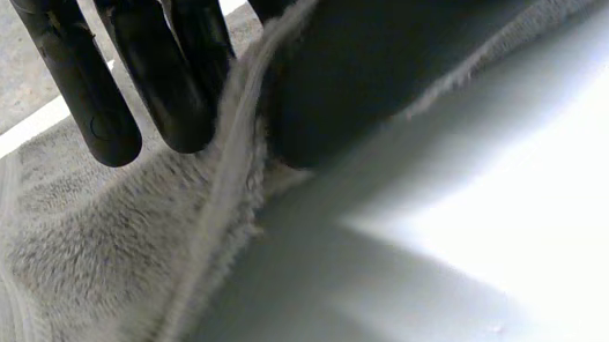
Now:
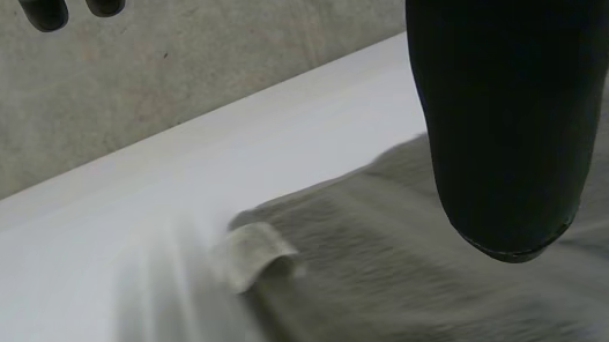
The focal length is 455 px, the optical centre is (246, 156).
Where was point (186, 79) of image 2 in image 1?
out of view
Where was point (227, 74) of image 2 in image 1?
[5, 92]
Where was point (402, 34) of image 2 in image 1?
hidden
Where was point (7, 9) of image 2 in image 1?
out of view
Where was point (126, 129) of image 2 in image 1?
out of view
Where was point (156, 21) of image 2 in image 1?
out of view
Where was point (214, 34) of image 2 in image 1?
out of view
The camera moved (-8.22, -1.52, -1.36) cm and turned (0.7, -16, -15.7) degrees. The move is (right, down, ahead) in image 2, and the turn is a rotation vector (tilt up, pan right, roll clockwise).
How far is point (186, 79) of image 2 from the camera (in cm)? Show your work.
In image 1: out of view, so can't triangulate
Depth ≈ 66.2 cm
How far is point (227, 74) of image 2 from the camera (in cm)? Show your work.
In image 1: (5, 92)
Lens distortion: small
Corrected for the turn = (5, 92) rotated by (-0.7, 16, 15.7) degrees = (171, 63)
Parallax in x = 171 − 227 = -56 px
Pixels from centre = 171 − 246 = -75 px
Depth = (focal length × move right − pixels from centre × move ahead) ÷ parallax = (455 × (-8.22) − (-75) × (-1.36)) ÷ (-56) = (-3740.1 − 102) ÷ (-56) = -3842.1 ÷ (-56) = 68.6 cm
